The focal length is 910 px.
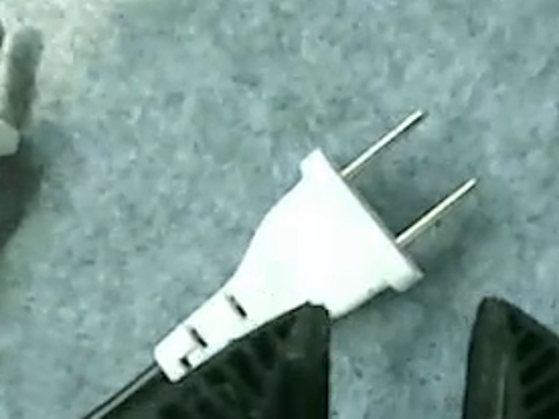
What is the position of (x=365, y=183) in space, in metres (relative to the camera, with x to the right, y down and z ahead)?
(0.014, -0.004, 0.149)

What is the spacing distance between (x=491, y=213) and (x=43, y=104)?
7.5cm

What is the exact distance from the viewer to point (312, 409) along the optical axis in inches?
4.60

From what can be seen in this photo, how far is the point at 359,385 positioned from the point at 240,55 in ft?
0.188

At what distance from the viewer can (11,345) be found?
15.4cm

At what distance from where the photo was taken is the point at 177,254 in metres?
0.152

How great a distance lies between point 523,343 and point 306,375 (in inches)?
1.09

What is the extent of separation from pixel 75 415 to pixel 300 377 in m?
0.053

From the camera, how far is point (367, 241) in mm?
136

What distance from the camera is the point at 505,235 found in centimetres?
14.6

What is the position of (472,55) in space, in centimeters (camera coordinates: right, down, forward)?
(3.2, -2.5, 14.8)

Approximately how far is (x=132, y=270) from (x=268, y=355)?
0.043 m

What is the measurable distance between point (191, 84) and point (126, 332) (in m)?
0.042

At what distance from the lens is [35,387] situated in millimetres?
153

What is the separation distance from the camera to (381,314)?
0.488 feet

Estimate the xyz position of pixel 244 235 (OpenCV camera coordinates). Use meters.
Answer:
(-0.006, 0.004, 0.151)

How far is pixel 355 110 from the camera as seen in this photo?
0.149 metres

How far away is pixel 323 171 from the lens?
5.46 inches
